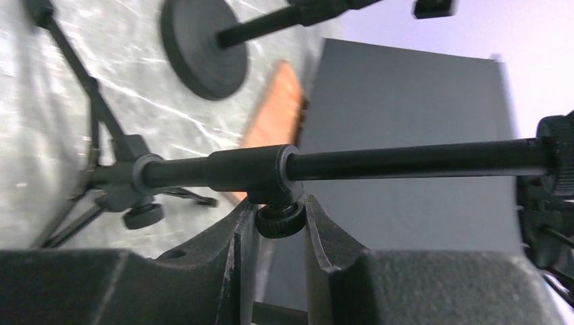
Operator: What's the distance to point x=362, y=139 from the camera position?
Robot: 39.8 centimeters.
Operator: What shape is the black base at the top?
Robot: Round and flat, like a disc
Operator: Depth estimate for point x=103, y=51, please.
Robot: 20.7 centimeters.
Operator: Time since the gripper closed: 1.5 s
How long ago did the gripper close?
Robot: 1.5 seconds
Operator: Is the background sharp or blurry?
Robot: Blurry
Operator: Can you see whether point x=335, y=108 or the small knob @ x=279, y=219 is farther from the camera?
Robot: Point x=335, y=108.
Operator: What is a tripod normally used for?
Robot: It holds a camera or other equipment steady.
